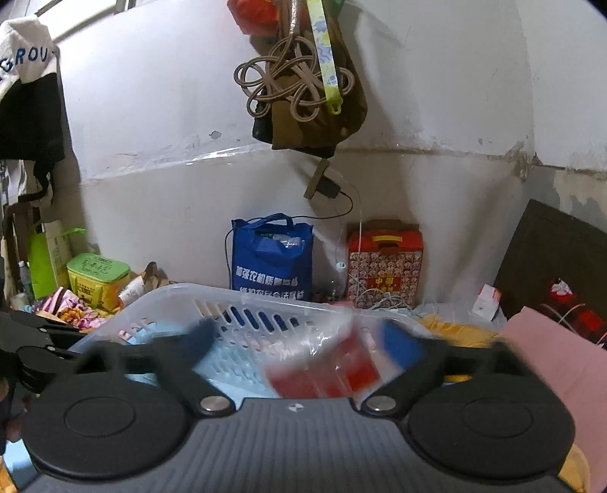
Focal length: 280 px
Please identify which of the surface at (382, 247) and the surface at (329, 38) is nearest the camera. the surface at (329, 38)
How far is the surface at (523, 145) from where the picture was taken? 0.772 m
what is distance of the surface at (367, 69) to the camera 0.730 m
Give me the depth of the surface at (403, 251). 0.902 m
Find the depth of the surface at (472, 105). 0.745 m
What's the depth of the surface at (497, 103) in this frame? 0.727 m
